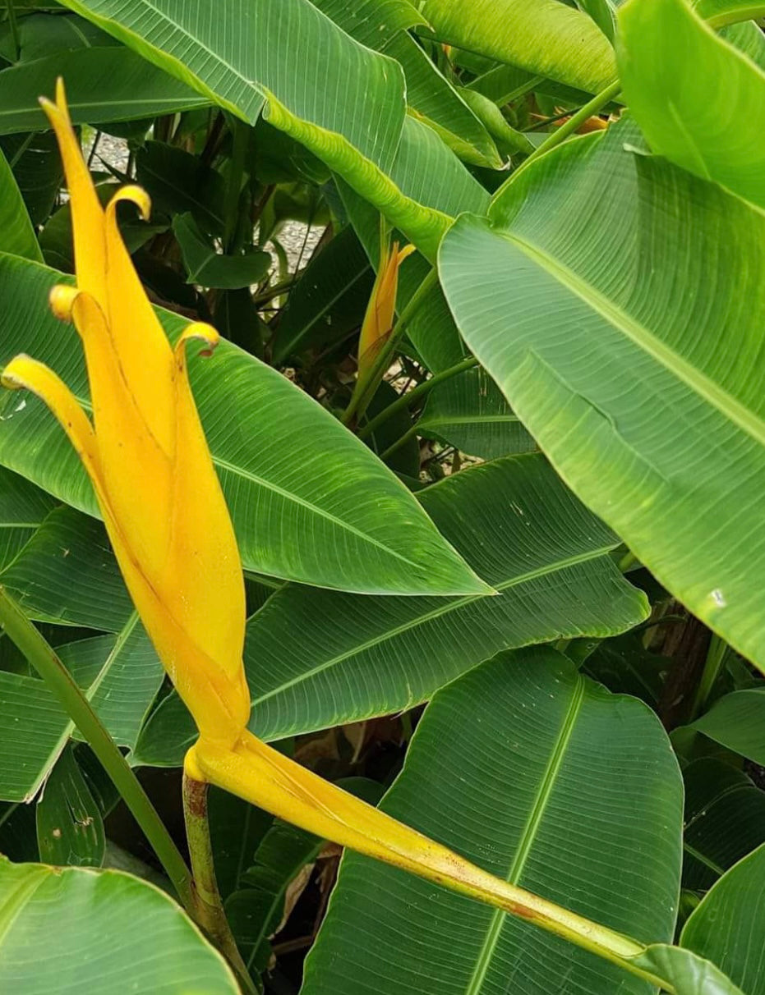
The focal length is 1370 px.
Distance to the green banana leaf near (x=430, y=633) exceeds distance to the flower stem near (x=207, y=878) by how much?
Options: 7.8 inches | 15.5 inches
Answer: 7.8 inches
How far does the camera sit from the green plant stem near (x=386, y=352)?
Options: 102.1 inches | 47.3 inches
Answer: 47.3 inches
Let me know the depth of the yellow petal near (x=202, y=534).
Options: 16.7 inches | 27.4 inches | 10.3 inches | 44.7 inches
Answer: 27.4 inches
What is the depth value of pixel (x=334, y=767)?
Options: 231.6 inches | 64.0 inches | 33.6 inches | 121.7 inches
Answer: 64.0 inches
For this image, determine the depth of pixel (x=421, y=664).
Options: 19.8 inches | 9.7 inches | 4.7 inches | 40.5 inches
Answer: 40.5 inches
